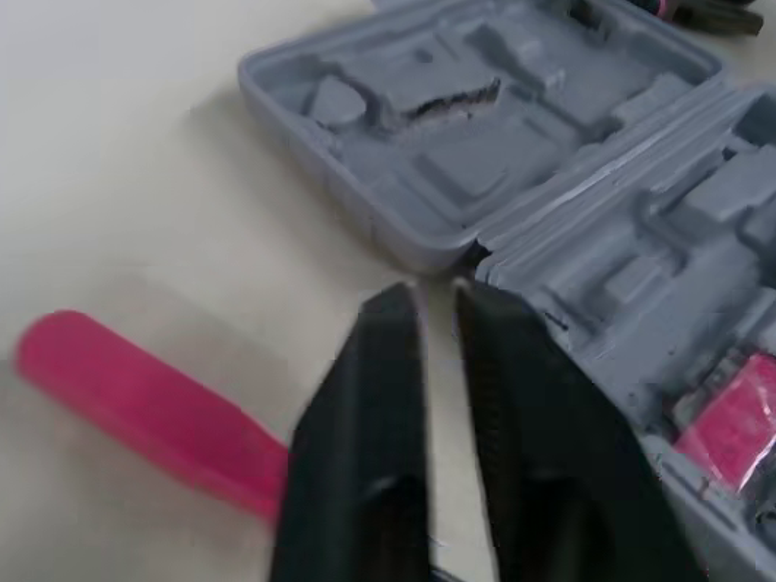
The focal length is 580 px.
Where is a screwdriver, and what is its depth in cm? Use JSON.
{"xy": [133, 402], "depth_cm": 13.3}
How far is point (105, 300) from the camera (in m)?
0.16
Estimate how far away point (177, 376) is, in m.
0.14
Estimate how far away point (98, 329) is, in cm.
14.4
